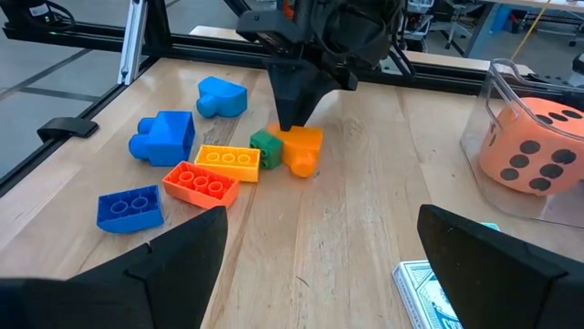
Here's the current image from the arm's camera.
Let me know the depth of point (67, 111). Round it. 180cm
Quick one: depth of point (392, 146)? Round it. 38cm
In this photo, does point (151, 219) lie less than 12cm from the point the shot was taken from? no
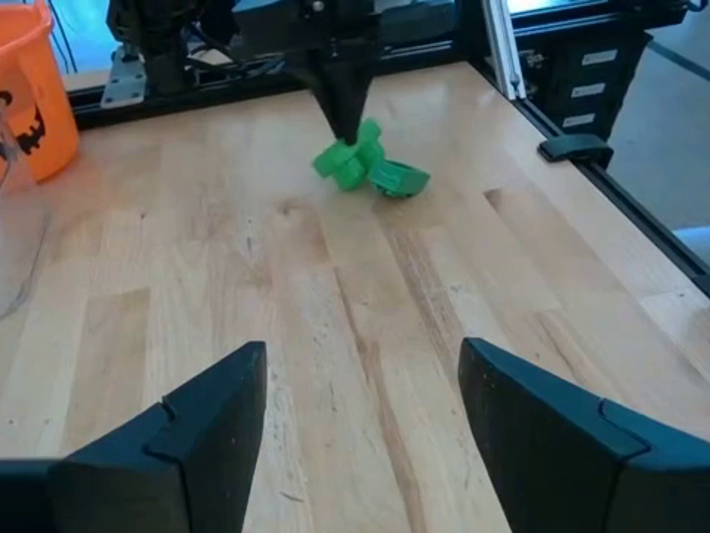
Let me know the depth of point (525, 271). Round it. 35cm
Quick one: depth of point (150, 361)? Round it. 31cm
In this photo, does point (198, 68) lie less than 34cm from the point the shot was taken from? no
